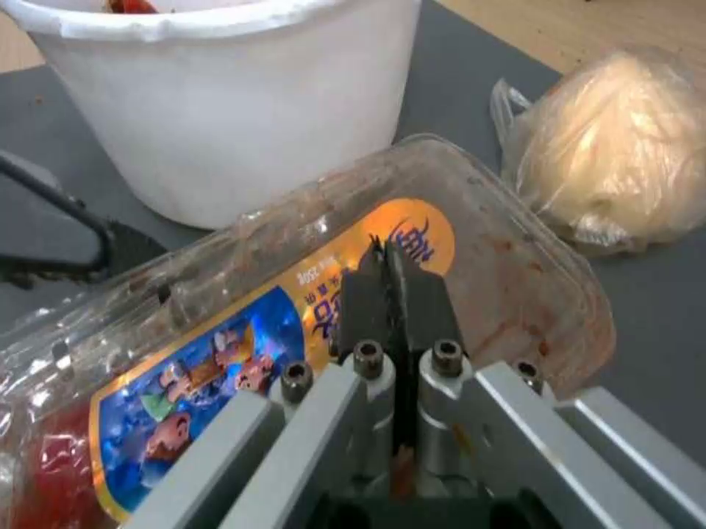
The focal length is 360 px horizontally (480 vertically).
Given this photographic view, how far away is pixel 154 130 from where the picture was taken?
152 millimetres

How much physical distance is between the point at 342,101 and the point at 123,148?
0.104 metres

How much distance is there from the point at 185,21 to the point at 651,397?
200 mm

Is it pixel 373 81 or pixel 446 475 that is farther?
pixel 373 81

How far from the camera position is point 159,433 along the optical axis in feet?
0.342

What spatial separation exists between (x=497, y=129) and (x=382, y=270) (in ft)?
0.504

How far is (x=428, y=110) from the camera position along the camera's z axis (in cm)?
25.3

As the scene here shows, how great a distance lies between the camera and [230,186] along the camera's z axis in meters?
0.173

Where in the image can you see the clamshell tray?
(308, 294)

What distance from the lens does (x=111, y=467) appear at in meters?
0.100

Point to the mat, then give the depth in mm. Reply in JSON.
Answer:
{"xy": [662, 353], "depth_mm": 147}

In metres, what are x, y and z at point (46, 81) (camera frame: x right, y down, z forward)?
(-0.257, -0.114, 0.299)

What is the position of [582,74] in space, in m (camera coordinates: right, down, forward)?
(0.111, -0.069, 0.172)

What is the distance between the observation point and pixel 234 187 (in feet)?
0.569

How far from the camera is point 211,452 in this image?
0.207 feet

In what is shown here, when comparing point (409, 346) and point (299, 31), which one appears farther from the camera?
point (299, 31)

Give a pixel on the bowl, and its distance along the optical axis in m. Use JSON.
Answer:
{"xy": [220, 111], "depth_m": 0.147}

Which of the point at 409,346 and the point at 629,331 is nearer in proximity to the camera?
the point at 409,346

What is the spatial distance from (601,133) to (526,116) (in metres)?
0.043

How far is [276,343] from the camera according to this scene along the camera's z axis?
0.395 feet
